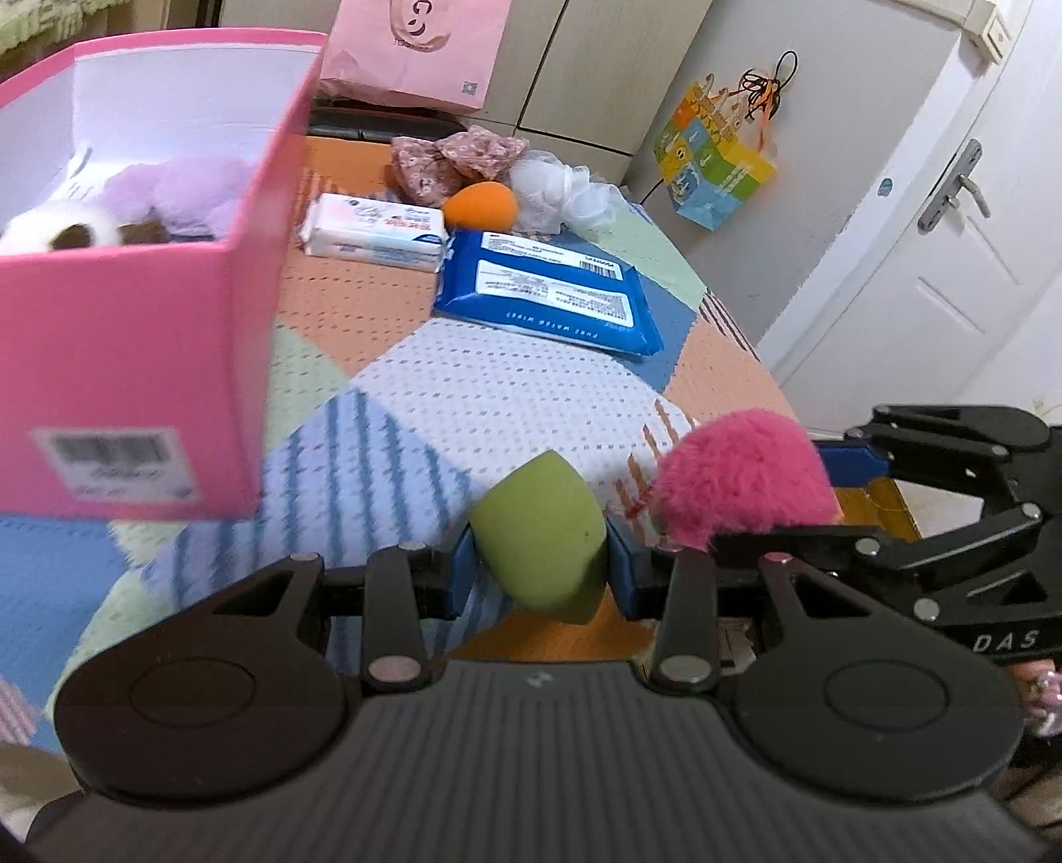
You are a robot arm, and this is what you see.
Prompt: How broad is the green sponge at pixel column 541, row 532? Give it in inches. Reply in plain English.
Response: The real width of the green sponge at pixel column 541, row 532 is roughly 1.4 inches.

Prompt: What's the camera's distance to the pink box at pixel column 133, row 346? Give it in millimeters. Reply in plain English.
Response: The camera sees the pink box at pixel column 133, row 346 at a depth of 78 millimeters.

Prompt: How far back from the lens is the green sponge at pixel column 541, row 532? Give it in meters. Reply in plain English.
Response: From the lens, the green sponge at pixel column 541, row 532 is about 0.128 meters away.

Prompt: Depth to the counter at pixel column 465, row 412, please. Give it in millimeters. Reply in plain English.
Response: Seen from the camera, the counter at pixel column 465, row 412 lies at a depth of 219 millimeters.

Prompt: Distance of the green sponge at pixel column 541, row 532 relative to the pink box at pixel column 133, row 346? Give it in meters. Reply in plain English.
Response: Taking depth into account, the pink box at pixel column 133, row 346 and the green sponge at pixel column 541, row 532 are 0.110 meters apart.

